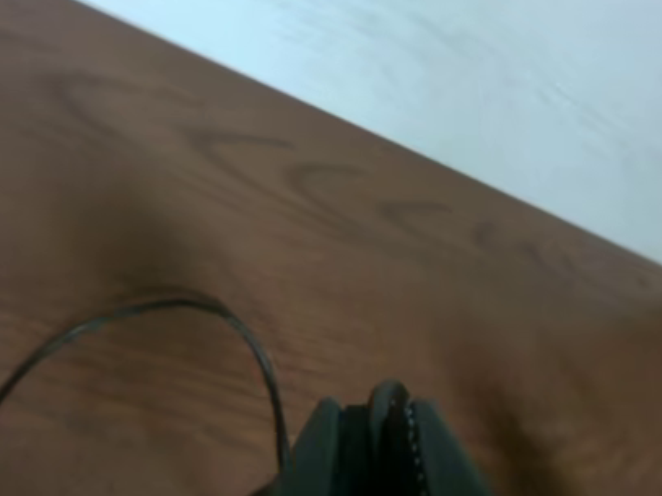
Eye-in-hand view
the spot at x=479, y=113 depth value (cm): 57.0
the spot at x=469, y=165 depth value (cm): 64.1
the spot at x=150, y=314 depth value (cm): 37.2
the spot at x=612, y=204 depth value (cm): 69.8
the spot at x=233, y=295 depth value (cm): 41.0
